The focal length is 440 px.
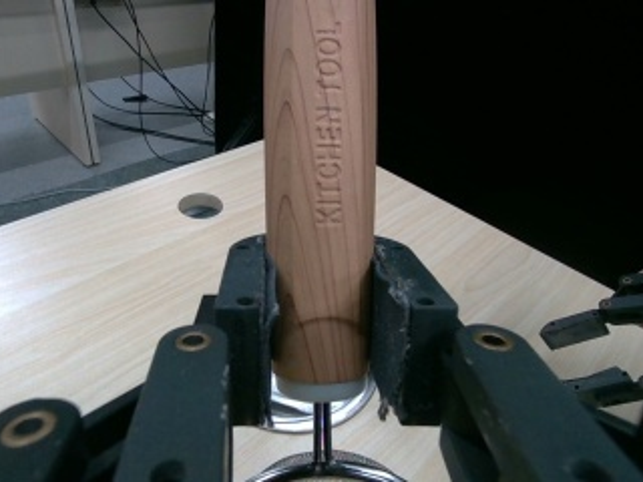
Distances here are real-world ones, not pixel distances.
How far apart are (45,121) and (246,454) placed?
1.99 m

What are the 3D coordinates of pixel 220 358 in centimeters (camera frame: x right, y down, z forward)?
(-1.5, 1.8, 6.4)

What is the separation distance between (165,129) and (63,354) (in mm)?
1808

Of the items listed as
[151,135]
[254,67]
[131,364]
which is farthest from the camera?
[151,135]

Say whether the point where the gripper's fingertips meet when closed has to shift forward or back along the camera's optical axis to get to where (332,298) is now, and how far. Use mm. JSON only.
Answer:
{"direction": "back", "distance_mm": 23}

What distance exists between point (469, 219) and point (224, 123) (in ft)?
3.66

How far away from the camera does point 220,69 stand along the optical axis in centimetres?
135.2

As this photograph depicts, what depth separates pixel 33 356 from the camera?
0.985 ft

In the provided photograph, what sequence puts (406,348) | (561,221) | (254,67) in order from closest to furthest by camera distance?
(406,348) → (561,221) → (254,67)

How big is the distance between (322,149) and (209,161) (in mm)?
497

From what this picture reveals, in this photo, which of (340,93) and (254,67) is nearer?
(340,93)

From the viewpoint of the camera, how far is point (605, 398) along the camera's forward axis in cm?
29.3

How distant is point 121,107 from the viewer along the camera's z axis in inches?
80.18

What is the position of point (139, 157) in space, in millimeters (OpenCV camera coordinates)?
(-747, -343, 1729)

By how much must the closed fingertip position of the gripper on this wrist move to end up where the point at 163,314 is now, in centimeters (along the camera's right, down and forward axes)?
(-13.1, 5.4, 23.9)

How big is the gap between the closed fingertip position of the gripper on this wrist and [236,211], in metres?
0.38

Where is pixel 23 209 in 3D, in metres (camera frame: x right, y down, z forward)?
(-1.006, -0.105, 1.379)

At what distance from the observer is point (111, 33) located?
1423 millimetres

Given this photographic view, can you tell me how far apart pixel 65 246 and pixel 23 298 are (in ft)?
0.23

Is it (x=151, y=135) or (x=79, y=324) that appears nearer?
(x=79, y=324)

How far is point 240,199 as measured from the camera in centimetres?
50.2

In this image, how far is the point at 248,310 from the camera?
74 mm

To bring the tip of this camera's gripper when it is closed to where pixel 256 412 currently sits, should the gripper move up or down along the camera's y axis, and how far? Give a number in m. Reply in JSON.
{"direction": "down", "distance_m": 0.023}

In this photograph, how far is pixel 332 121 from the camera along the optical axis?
88 millimetres

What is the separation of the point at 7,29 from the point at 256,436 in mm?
1494

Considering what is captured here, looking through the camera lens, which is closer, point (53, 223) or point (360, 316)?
point (360, 316)

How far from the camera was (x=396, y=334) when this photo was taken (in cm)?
8.1
